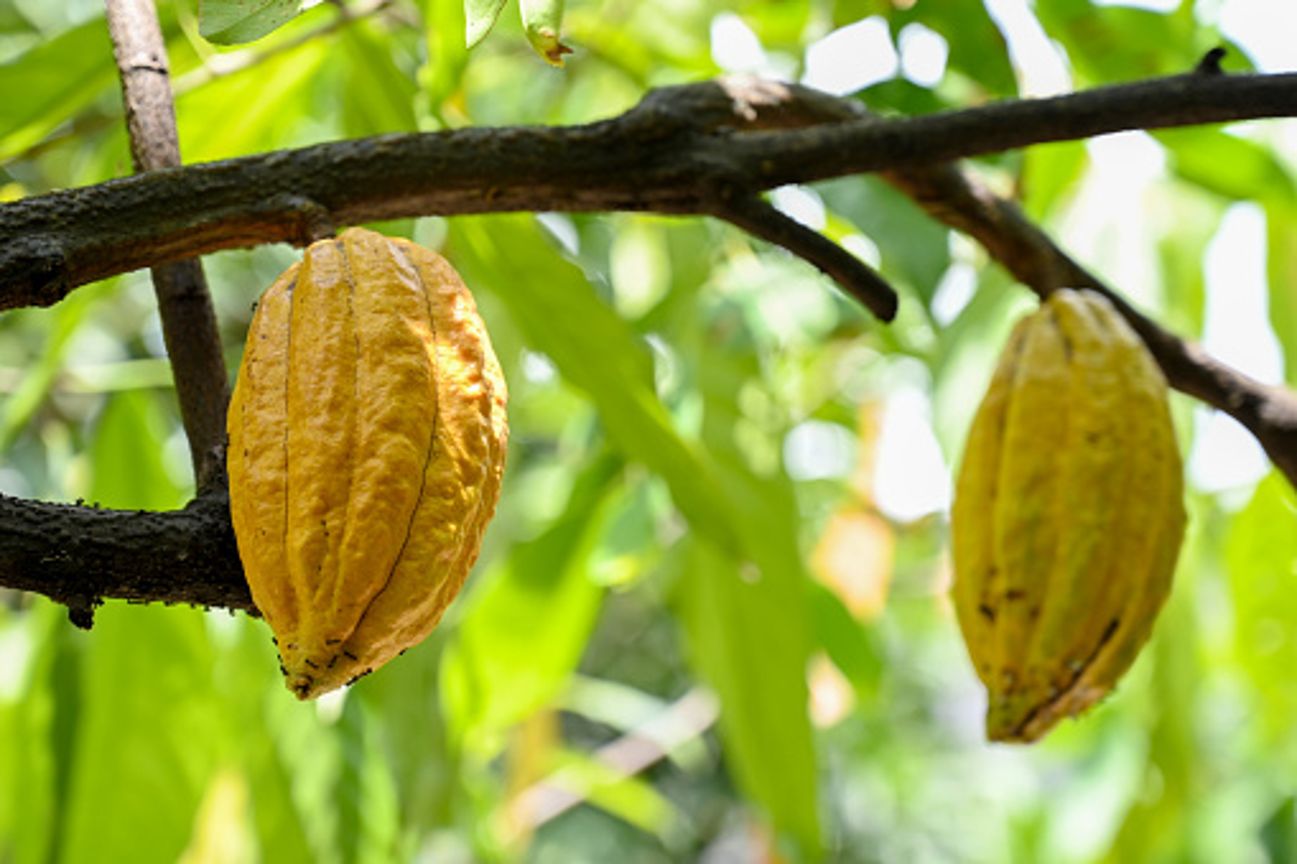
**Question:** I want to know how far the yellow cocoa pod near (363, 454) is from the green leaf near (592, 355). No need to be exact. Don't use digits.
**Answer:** Three hundred ninety-six millimetres.

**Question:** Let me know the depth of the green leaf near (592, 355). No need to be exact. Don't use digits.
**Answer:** One thousand one hundred six millimetres.

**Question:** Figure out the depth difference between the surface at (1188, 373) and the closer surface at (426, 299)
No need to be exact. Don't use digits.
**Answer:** Two hundred ninety-four millimetres.

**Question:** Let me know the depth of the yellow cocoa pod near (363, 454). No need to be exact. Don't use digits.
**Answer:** Seven hundred nineteen millimetres.

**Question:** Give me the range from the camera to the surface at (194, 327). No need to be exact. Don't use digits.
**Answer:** Eight hundred three millimetres.

